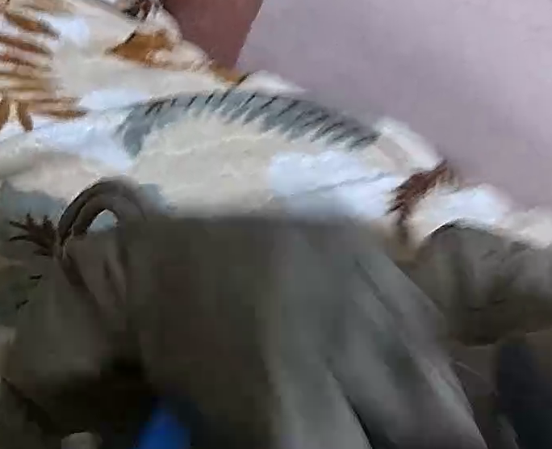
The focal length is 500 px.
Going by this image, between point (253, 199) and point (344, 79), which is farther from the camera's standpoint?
point (344, 79)

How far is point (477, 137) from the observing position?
1.532 feet

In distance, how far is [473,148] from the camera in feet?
1.568

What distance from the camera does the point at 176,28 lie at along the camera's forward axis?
16.71 inches

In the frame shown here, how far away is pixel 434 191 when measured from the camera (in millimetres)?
462

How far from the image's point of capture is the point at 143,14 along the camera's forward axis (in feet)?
1.298

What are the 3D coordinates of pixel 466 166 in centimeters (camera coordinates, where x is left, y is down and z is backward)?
(-20.0, -6.1, -49.6)

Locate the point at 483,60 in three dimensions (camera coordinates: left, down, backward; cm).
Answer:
(-19.0, -15.4, -41.7)

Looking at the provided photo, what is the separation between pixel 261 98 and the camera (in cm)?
39.1

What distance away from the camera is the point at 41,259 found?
0.885 ft

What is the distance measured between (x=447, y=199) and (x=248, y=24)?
0.254 meters

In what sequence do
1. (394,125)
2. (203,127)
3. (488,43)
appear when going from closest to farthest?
(203,127) → (488,43) → (394,125)

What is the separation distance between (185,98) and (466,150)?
0.292 meters

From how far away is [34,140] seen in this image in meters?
0.286

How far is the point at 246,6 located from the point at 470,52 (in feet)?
0.686

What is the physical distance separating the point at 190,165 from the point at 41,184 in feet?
0.350

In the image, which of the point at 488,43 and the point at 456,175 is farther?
the point at 456,175

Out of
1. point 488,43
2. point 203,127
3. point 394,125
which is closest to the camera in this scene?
point 203,127

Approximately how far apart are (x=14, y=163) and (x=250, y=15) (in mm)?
243

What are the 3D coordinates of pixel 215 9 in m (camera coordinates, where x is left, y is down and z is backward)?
(0.060, -0.192, -0.418)

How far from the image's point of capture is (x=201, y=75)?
0.400m

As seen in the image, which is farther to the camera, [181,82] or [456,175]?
[456,175]

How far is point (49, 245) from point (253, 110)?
191 millimetres
